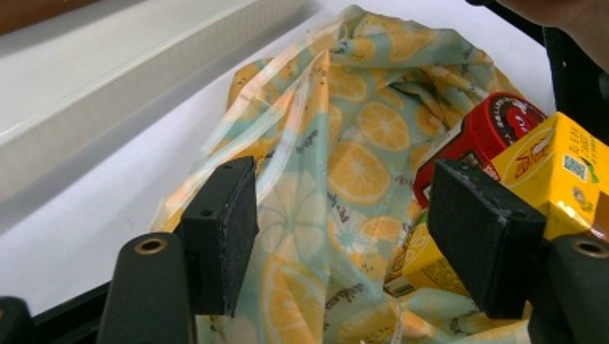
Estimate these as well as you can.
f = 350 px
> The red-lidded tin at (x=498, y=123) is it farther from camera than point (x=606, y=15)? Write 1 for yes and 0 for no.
0
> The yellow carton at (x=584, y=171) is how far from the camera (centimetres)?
12.8 cm
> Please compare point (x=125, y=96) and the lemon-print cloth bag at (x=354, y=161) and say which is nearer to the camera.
point (x=125, y=96)
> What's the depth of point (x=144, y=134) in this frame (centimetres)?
19.4 cm
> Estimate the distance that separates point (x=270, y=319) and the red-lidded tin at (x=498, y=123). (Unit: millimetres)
161 mm
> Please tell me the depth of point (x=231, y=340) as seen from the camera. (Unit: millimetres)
120 mm
